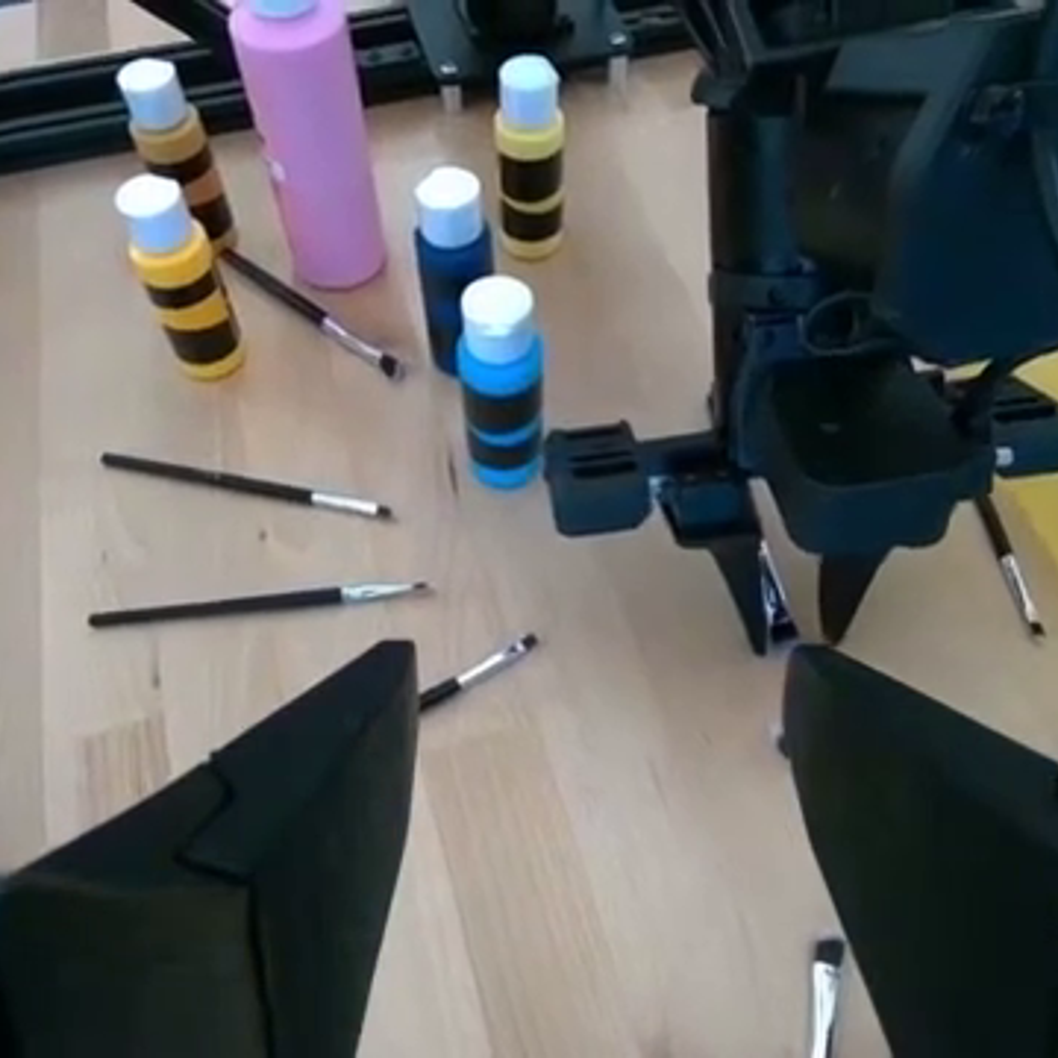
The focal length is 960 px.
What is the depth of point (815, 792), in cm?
9.7
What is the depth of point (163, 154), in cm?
46.2
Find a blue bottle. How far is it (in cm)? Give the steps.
Location: (504, 351)
Opposite edges: (462, 382), (542, 382)
Size in pixels = 542 − 462 = 80 px
Real size ≈ 3.2 cm
Depth = focal length × real size / size in pixels = 960 × 3.2 / 80 = 38.4 cm
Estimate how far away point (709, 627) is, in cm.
39.2
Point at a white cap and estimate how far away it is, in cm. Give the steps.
Location: (451, 221)
Opposite edges: (445, 165), (453, 247)
Size in pixels = √((453 − 445)² + (247 − 165)²) = 82 px
Real size ≈ 3.4 cm
Depth = focal length × real size / size in pixels = 960 × 3.4 / 82 = 39.8 cm
